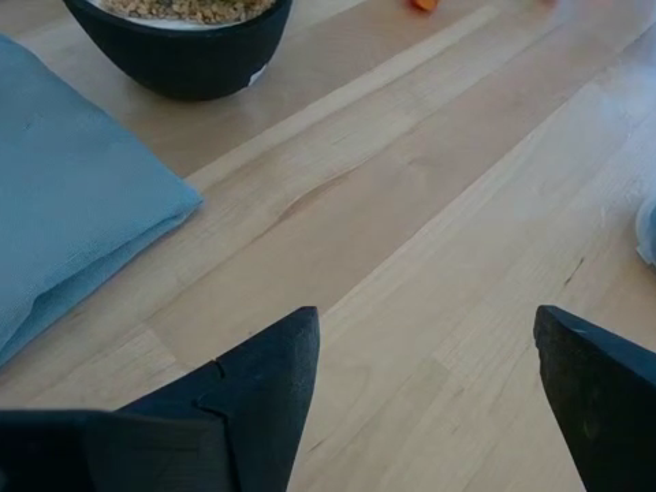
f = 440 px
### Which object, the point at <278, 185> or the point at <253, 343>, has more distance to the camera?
point at <278, 185>

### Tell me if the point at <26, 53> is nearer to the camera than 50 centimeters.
Yes

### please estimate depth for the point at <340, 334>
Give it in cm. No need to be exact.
21

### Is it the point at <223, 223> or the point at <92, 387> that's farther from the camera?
point at <223, 223>

